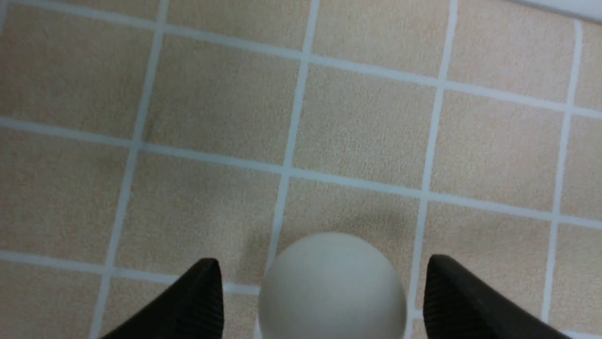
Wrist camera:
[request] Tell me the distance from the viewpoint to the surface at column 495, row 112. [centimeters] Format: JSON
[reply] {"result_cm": 14.6}
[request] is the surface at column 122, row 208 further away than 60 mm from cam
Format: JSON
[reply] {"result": true}
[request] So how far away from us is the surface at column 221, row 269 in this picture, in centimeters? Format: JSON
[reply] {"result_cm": 12.9}
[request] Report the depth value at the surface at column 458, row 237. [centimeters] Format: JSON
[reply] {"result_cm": 14.0}
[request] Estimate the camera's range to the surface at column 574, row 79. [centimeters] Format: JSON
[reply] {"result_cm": 15.1}
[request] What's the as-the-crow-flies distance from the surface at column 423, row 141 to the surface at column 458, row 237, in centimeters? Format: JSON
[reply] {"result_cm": 3.3}
